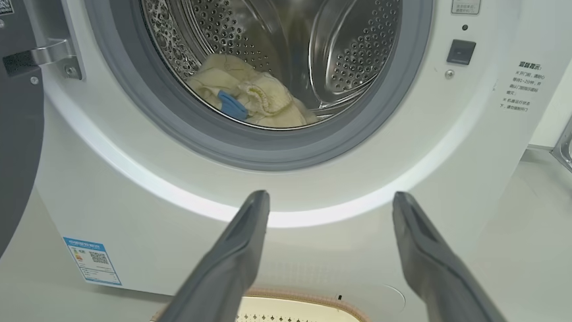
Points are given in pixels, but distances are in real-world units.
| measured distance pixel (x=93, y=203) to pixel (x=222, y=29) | 40.2 cm |
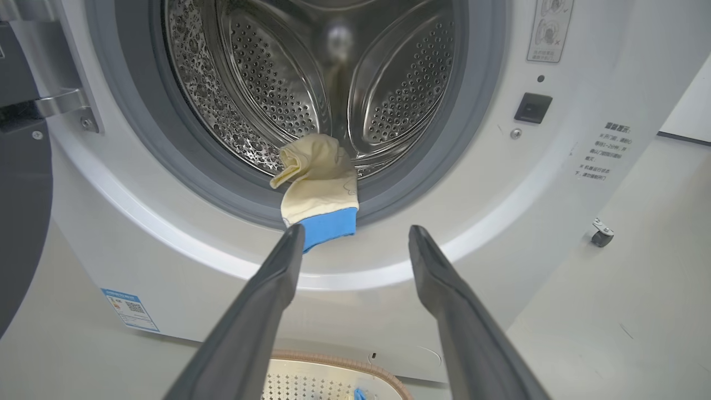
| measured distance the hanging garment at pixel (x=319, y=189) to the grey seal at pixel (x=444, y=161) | 12.8 cm |
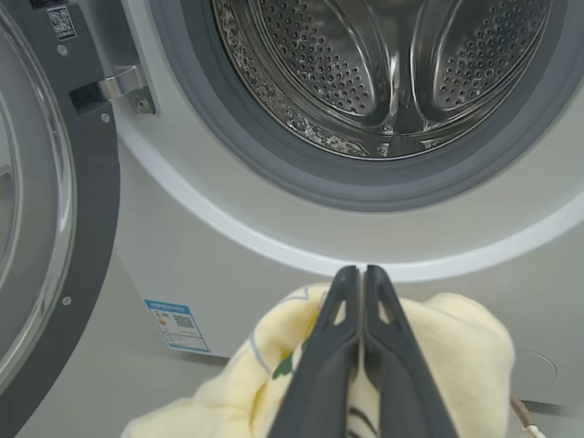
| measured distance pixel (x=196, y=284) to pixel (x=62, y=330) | 16.4 cm |
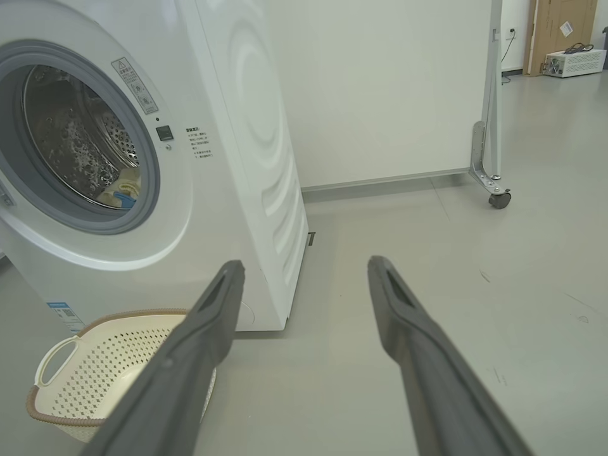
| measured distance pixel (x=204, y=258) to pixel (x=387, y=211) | 71.2 cm |
